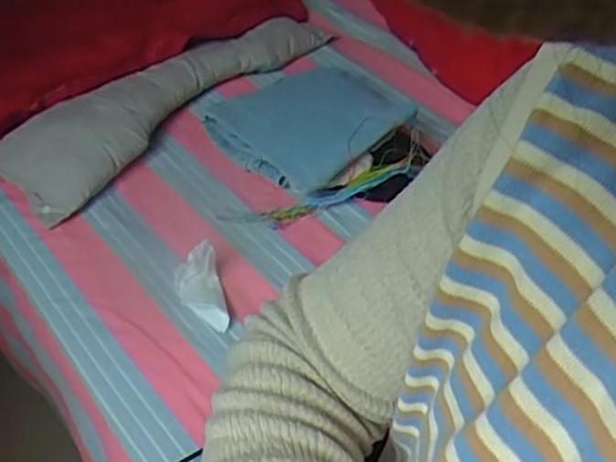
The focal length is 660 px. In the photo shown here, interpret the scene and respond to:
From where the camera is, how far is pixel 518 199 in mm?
262

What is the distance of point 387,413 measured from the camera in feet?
1.154

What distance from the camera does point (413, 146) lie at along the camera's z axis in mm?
888

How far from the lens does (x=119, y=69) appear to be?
1.034 meters

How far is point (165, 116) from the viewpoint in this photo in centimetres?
100.5

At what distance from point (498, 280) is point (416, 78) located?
3.826ft

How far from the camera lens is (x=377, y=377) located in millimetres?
339

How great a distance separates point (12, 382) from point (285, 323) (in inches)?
44.58

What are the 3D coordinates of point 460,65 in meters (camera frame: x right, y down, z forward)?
(0.269, -0.293, 1.162)

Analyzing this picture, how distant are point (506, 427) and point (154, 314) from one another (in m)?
0.576

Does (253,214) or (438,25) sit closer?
(253,214)

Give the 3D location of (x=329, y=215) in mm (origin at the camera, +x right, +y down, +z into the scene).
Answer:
(29, -20, 879)

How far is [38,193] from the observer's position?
2.892ft

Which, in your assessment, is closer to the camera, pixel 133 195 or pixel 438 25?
pixel 133 195

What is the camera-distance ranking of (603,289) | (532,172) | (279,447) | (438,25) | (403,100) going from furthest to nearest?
(438,25)
(403,100)
(279,447)
(532,172)
(603,289)

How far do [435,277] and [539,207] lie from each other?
0.064 m

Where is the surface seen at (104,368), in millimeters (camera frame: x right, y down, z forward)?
(-222, 150, 717)

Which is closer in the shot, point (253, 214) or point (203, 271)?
point (203, 271)

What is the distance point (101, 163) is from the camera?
3.030ft

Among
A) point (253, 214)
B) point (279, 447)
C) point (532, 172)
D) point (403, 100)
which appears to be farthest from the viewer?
point (403, 100)

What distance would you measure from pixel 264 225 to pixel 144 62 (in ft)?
1.290

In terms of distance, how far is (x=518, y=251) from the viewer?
0.265m
